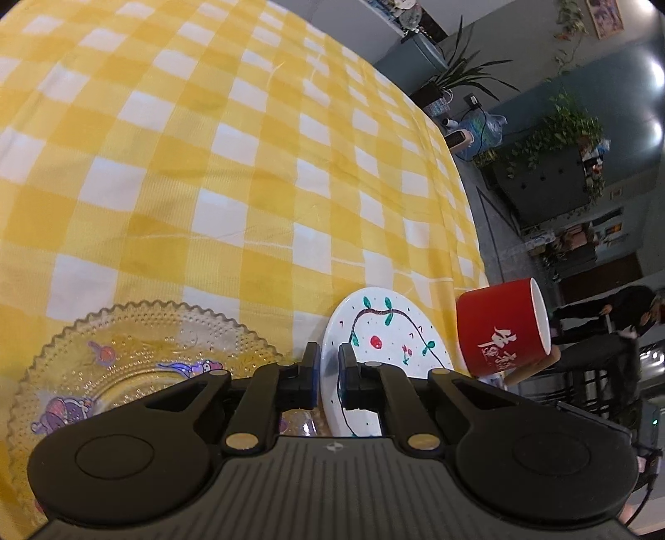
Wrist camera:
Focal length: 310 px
What's the z-distance of the spot at pixel x=511, y=361 from the camera? I need it in inches.

10.2

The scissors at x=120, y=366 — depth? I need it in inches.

Not in frame.

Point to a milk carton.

No milk carton visible.

Looking at this photo, would you say the spot at pixel x=494, y=194 is nearer to the camera than the spot at pixel x=328, y=223? True or false?

False.

